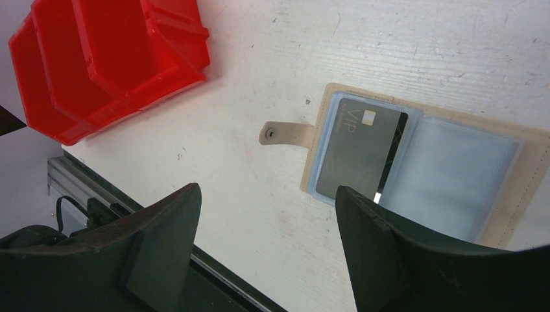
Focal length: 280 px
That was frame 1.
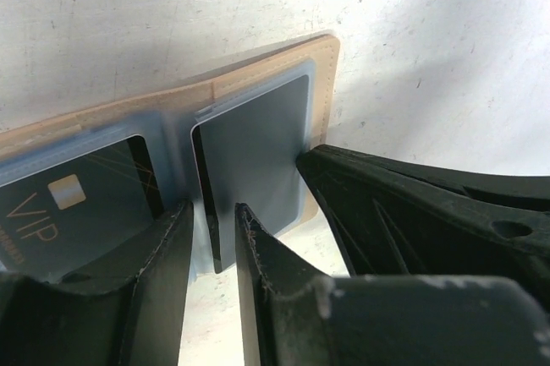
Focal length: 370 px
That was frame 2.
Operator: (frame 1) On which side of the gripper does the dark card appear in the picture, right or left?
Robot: Right
